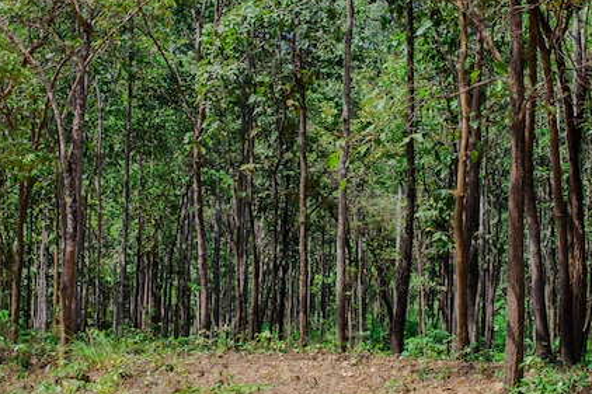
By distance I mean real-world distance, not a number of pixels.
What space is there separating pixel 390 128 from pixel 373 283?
34385 millimetres

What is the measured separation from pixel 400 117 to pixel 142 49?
48.5 feet

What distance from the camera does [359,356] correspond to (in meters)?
13.0

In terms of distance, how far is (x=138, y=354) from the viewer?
14.5 metres

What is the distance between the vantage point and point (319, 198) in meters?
23.6

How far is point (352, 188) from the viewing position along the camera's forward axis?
25.8m

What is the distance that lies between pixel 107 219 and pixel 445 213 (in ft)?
77.1

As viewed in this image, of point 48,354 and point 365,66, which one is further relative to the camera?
point 365,66

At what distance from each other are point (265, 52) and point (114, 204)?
18.7 meters

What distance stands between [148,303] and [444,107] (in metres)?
22.3

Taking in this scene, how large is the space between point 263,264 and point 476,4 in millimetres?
22209

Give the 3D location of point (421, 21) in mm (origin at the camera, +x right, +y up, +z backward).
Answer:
(2408, 3364, -14814)

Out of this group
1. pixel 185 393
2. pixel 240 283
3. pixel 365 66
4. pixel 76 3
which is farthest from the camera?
pixel 365 66

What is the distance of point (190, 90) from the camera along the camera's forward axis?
24279 millimetres

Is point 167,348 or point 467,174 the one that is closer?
point 467,174

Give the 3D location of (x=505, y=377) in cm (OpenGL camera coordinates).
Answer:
(235, -202, -875)

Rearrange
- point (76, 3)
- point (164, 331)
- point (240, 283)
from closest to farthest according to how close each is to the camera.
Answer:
1. point (76, 3)
2. point (240, 283)
3. point (164, 331)

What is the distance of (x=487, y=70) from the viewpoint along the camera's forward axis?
47.5 ft

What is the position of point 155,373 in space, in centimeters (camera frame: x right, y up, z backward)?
(-225, -282, -1280)

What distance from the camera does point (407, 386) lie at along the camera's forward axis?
33.8 ft

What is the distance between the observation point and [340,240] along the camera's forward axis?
560 inches

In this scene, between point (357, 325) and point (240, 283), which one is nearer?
point (240, 283)

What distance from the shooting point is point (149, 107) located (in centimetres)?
2617
